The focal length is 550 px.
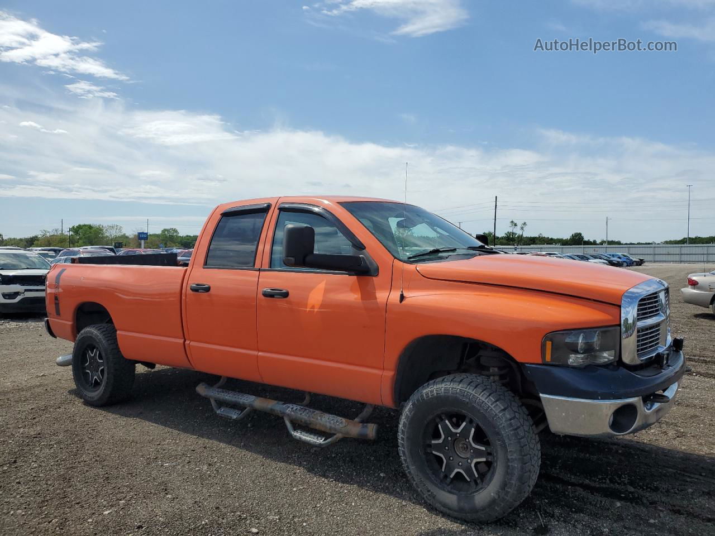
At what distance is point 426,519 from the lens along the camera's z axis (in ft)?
11.0

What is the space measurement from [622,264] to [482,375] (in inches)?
2355

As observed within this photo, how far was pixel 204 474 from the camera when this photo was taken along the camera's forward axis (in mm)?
4023

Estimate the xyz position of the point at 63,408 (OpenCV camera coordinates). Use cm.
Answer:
(-301, 144, 565)

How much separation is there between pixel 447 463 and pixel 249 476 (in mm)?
1479

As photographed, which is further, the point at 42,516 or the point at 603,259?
the point at 603,259

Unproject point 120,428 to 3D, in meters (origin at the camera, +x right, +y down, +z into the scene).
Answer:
(-2.16, 1.46, 5.03)

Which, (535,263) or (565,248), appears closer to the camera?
(535,263)

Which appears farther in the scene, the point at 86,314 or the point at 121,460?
the point at 86,314

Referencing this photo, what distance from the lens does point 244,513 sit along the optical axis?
344cm

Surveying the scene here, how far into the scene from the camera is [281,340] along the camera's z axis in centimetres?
415

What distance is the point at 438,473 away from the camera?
11.3 feet

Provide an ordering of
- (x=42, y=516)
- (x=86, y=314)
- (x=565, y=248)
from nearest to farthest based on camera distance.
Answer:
(x=42, y=516)
(x=86, y=314)
(x=565, y=248)

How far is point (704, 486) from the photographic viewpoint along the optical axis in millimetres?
3691

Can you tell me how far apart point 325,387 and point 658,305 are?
228 cm

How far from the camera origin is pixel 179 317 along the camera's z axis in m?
4.85

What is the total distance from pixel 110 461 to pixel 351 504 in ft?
6.54

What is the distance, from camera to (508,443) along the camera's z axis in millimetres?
3105

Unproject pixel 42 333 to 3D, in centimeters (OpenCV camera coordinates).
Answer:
(-631, 130, 1108)

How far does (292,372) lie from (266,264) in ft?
2.90

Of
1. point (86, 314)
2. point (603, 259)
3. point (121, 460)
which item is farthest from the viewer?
point (603, 259)

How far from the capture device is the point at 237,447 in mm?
4539

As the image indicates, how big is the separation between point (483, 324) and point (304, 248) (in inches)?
48.7
